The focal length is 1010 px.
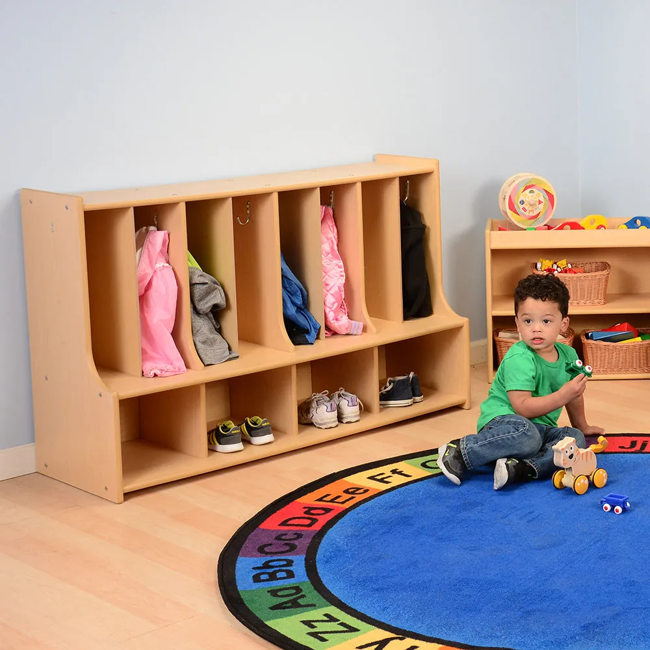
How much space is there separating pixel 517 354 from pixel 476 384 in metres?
1.10

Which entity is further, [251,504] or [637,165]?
[637,165]

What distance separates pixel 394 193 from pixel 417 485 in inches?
45.3

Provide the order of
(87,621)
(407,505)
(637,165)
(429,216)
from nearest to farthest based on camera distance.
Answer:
1. (87,621)
2. (407,505)
3. (429,216)
4. (637,165)

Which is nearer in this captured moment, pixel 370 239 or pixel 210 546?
pixel 210 546

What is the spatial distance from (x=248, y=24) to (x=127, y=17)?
482 millimetres

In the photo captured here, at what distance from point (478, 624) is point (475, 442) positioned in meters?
0.91

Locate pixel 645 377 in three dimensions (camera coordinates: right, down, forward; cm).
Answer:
(128, 21, 402)

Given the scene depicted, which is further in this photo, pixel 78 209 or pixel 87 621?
pixel 78 209

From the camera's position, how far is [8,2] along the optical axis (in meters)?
3.01

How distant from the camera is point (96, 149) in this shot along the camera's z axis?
10.7 ft

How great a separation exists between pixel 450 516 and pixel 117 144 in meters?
1.61

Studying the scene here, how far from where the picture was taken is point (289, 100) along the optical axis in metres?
3.71

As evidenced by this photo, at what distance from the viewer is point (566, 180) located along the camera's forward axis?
469cm

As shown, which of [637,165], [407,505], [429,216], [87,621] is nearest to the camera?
[87,621]

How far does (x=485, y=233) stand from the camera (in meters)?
4.00

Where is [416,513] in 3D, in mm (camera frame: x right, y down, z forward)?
(249, 514, 2740)

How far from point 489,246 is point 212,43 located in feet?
4.43

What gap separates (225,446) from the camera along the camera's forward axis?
323 centimetres

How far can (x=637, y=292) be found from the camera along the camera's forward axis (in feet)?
14.2

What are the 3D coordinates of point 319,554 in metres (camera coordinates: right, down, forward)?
(-0.01, 0.57, 2.49)

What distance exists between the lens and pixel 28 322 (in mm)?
3145

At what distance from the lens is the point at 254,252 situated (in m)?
3.37
